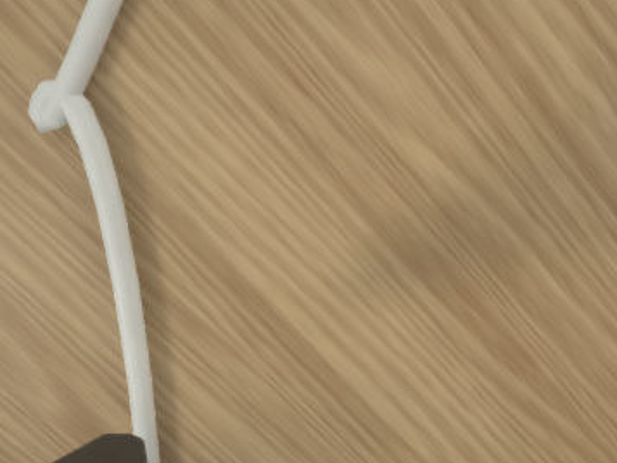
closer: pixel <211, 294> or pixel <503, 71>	pixel <503, 71>
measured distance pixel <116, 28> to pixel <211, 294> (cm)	5.6
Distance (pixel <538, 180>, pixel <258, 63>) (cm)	6.1
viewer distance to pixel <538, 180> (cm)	10.5
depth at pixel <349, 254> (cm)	11.5
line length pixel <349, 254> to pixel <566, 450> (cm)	7.2
